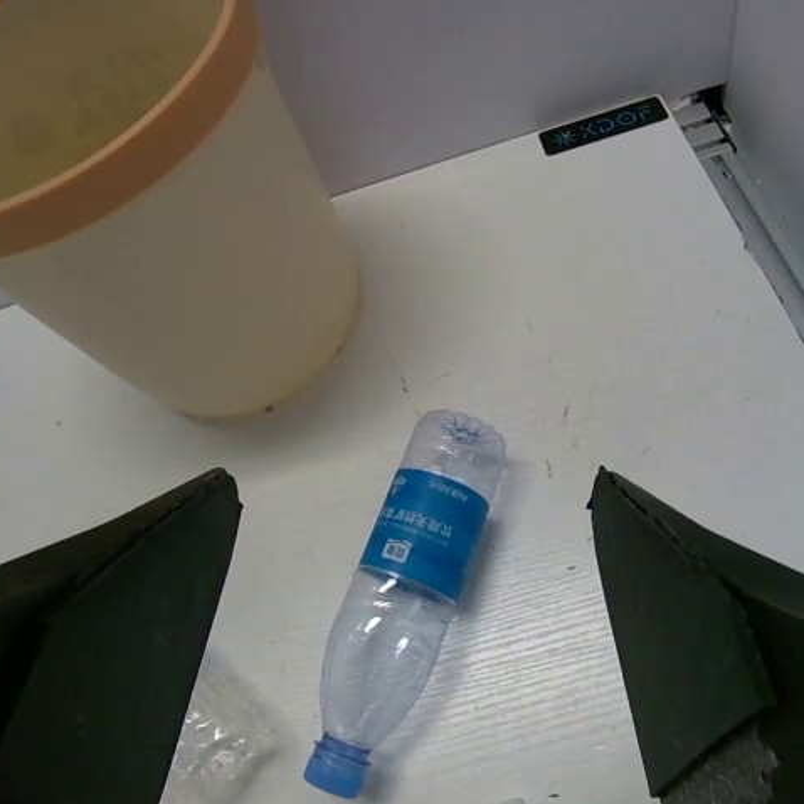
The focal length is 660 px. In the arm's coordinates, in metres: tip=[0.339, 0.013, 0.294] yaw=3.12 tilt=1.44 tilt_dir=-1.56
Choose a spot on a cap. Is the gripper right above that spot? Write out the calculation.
Cap: at (337, 766)
Spot straight below the gripper: (556, 684)
Offset right in the image ~ -0.114 m
Offset up in the image ~ -0.043 m
Image right, in the arm's axes = (cos(yaw), sin(yaw)) = (cos(3.12), sin(3.12)) = (-1.000, 0.022)
Image up, in the arm's axes = (-sin(yaw), cos(yaw)) = (-0.022, -1.000)
Move = offset right * image right + offset up * image up = -0.114 * (-1.000, 0.022) + (-0.043) * (-0.022, -1.000) = (0.115, 0.040) m
Goal = tip + move = (0.339, 0.013) + (0.115, 0.040) = (0.454, 0.053) m
Distance to move = sqrt(0.115**2 + 0.040**2) = 0.122 m
Lined up (within 0.02 m)? 0.122 >= 0.02, so no
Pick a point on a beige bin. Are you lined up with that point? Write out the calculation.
Beige bin: at (106, 155)
Spot straight below the gripper: (556, 684)
Offset right in the image ~ -0.162 m
Offset up in the image ~ 0.198 m
Image right, in the arm's axes = (cos(yaw), sin(yaw)) = (cos(3.12), sin(3.12)) = (-1.000, 0.022)
Image up, in the arm's axes = (-sin(yaw), cos(yaw)) = (-0.022, -1.000)
Move = offset right * image right + offset up * image up = -0.162 * (-1.000, 0.022) + 0.198 * (-0.022, -1.000) = (0.158, -0.202) m
Goal = tip + move = (0.339, 0.013) + (0.158, -0.202) = (0.497, -0.189) m
Distance to move = sqrt(0.158**2 + (-0.202)**2) = 0.256 m
Lined up (within 0.02 m)? 0.256 >= 0.02, so no
